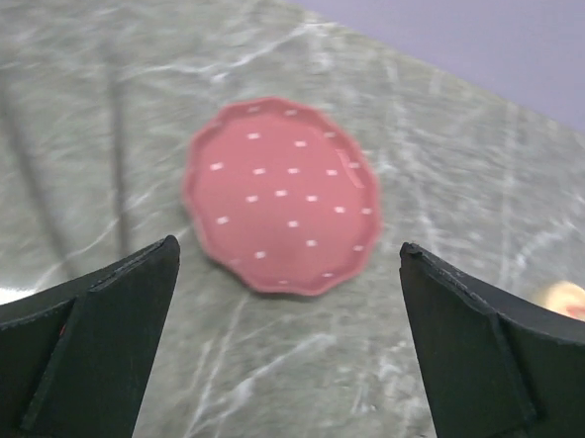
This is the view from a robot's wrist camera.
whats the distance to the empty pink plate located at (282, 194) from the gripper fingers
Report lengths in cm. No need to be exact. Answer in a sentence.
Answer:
The gap is 22cm.
